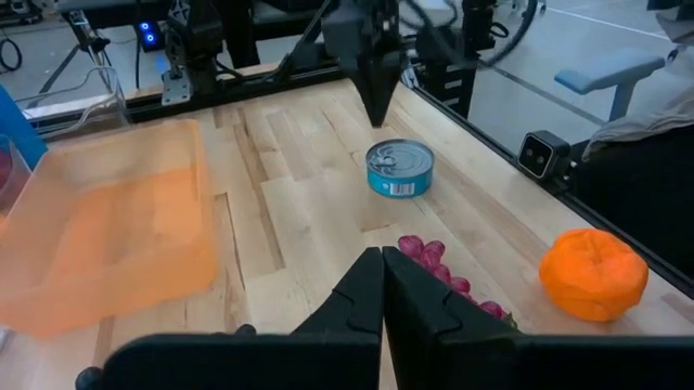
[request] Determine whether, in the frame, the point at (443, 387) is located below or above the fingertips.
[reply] Below
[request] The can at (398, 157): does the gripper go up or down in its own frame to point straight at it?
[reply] Down
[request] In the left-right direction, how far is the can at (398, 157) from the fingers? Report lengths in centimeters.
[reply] Right 4.9 cm
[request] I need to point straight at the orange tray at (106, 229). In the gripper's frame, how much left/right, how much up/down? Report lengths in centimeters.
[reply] Left 30.5 cm and down 12.3 cm
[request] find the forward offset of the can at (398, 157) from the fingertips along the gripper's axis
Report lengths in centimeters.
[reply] Approx. 33.5 cm
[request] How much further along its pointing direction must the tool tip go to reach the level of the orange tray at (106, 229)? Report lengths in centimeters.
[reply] Approx. 28.4 cm
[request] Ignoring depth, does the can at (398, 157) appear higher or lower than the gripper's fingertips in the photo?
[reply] Higher
